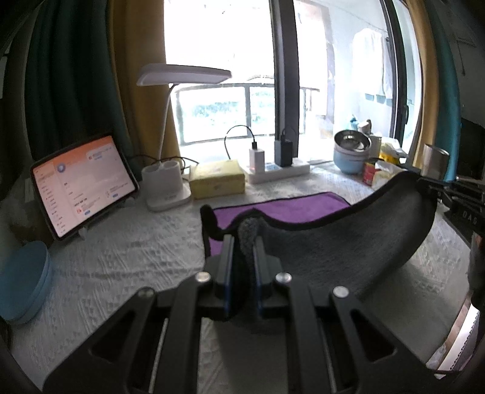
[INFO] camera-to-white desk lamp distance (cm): 39.9
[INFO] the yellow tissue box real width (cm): 11.9
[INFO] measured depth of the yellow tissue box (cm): 39.2
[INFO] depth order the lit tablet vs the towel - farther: lit tablet
